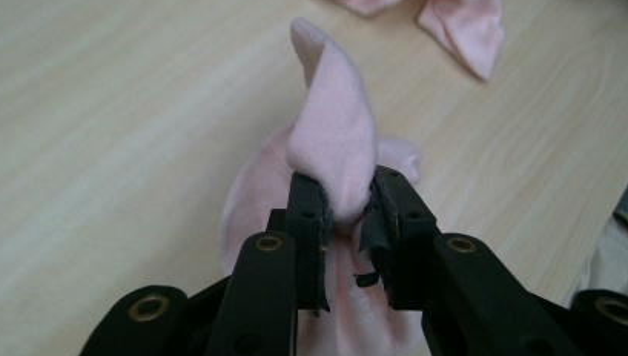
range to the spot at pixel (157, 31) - 6.6 inches.
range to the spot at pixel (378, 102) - 7.1 inches.
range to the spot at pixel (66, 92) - 6.0 inches.
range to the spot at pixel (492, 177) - 7.1 inches.
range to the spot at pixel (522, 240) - 6.9 inches.
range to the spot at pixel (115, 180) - 5.8 inches.
